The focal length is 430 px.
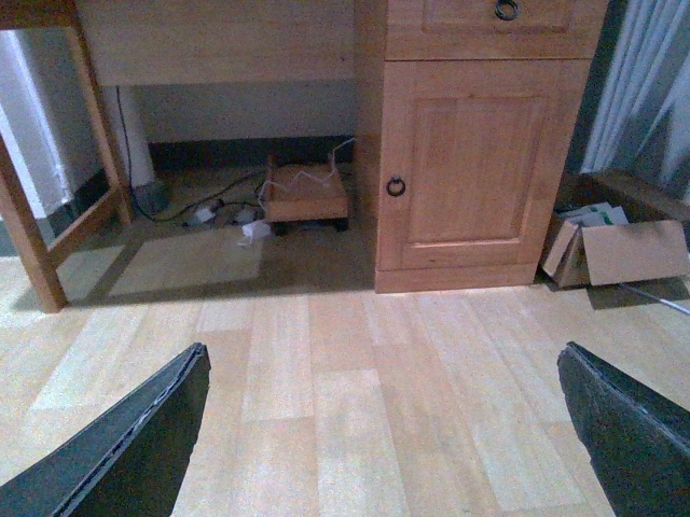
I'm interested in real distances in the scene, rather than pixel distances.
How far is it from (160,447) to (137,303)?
1068mm

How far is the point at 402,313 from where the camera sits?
3.211 feet

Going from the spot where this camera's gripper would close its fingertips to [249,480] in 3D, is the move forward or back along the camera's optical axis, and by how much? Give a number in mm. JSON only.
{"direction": "forward", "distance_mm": 546}

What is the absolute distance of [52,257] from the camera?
1.074 metres

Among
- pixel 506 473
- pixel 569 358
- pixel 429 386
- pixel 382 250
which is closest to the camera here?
pixel 569 358

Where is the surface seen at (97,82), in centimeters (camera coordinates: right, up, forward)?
(-69.6, 51.0, 119.4)

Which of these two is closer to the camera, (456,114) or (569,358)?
(569,358)

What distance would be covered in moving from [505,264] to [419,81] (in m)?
0.488

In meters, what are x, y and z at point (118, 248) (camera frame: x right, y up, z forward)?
(-0.678, 0.046, 1.274)

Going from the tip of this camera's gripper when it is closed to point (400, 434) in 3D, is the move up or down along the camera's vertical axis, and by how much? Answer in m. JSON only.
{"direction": "down", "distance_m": 0.262}

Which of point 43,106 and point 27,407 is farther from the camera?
point 43,106

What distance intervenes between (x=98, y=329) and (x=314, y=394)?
532 millimetres

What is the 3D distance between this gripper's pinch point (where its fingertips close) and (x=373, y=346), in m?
0.808

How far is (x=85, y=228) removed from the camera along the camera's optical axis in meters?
1.205

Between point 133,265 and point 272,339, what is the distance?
1.762 ft

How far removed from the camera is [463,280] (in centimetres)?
107.0

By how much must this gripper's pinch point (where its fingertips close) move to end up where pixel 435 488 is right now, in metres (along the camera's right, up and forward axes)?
(0.125, -0.311, 0.531)

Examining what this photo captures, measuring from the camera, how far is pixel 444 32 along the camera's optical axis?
794 millimetres

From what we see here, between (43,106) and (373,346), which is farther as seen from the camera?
(43,106)

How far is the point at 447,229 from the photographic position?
100.2cm

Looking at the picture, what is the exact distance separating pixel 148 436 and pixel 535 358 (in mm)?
899

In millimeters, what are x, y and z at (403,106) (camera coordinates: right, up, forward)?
(117, 316, 859)

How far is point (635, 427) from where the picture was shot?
0.077 m

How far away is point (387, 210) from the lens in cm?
96.8

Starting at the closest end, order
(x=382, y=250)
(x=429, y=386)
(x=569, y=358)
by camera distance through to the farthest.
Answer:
(x=569, y=358) < (x=429, y=386) < (x=382, y=250)

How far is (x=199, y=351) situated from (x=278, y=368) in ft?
2.557

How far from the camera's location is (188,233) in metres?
1.343
